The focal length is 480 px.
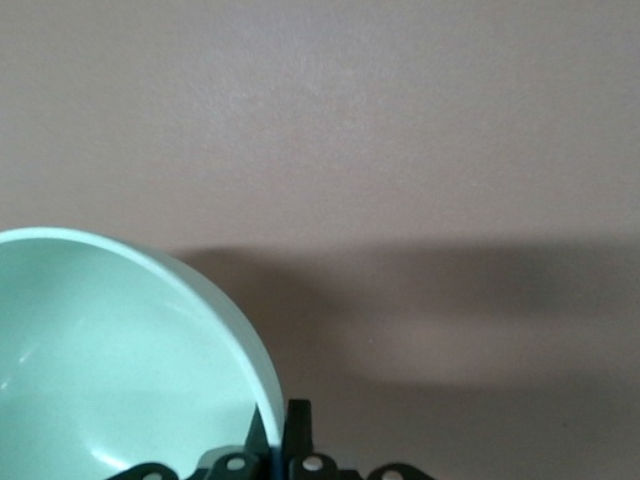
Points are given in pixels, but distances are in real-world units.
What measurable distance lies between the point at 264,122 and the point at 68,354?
0.410ft

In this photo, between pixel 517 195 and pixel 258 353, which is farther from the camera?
pixel 517 195

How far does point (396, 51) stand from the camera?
19.0 centimetres

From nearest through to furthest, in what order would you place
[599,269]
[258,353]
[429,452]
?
1. [258,353]
2. [599,269]
3. [429,452]

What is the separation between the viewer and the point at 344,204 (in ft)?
0.659

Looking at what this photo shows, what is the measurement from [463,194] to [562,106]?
4.9 centimetres

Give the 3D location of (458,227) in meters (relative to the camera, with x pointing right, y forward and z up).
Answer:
(0.056, 0.194, 0.005)

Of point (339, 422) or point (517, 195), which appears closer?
point (517, 195)

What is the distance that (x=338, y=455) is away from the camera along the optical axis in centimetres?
20.5

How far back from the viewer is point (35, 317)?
0.594 ft

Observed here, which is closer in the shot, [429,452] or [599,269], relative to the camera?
[599,269]

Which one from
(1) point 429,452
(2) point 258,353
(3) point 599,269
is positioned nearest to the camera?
(2) point 258,353

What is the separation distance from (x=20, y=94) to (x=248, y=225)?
0.126m

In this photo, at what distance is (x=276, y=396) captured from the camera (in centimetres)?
14.3

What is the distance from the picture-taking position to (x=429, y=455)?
207 millimetres

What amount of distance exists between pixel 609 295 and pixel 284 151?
0.470ft

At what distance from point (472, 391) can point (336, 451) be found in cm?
6.4

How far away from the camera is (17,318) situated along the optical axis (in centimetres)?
17.7

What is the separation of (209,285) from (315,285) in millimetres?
59

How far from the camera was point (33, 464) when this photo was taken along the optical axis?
0.602 ft

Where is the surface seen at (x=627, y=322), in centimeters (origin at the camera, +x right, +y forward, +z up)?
(12.1, 18.6, -3.3)

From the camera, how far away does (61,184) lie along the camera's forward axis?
22.5 cm

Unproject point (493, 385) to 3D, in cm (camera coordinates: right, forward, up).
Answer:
(7.3, 19.8, -6.1)
